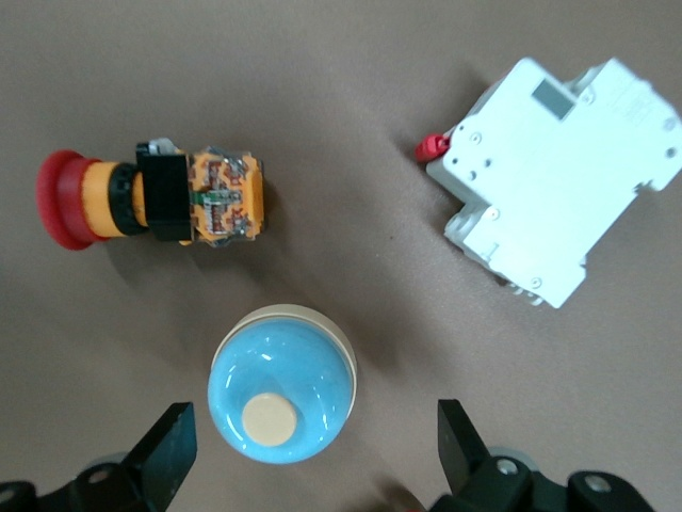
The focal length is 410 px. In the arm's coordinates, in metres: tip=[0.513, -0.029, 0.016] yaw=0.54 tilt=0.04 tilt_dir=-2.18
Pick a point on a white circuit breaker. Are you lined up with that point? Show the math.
White circuit breaker: at (554, 176)
Going straight down, the gripper lands at: (316, 407)
Gap right in the picture ≈ 0.083 m
Gap up in the picture ≈ 0.089 m
Picture right, in the arm's axes = (cos(yaw), sin(yaw)) = (cos(0.54), sin(0.54)) = (0.858, 0.514)
Picture up, in the arm's axes = (-sin(yaw), cos(yaw)) = (-0.514, 0.858)
Move = gap right · picture right + gap up · picture up = 0.083 · (0.858, 0.514) + 0.089 · (-0.514, 0.858) = (0.025, 0.119) m
Target = tip + move = (0.513, -0.029) + (0.025, 0.119) = (0.538, 0.090) m
Distance to move = √(0.025² + 0.119²) = 0.122 m
Lined up (within 0.02 m)? 0.122 ≥ 0.02, so no
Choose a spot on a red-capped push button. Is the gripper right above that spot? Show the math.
Red-capped push button: at (150, 196)
Going straight down, the gripper lands at: (316, 407)
Gap right in the picture ≈ -0.057 m
Gap up in the picture ≈ 0.083 m
Picture right, in the arm's axes = (cos(yaw), sin(yaw)) = (cos(0.54), sin(0.54)) = (0.858, 0.514)
Picture up, in the arm's axes = (-sin(yaw), cos(yaw)) = (-0.514, 0.858)
Move = gap right · picture right + gap up · picture up = -0.057 · (0.858, 0.514) + 0.083 · (-0.514, 0.858) = (-0.092, 0.042) m
Target = tip + move = (0.513, -0.029) + (-0.092, 0.042) = (0.421, 0.013) m
Distance to move = √((-0.092)² + 0.042²) = 0.101 m
Lined up (within 0.02 m)? 0.101 ≥ 0.02, so no
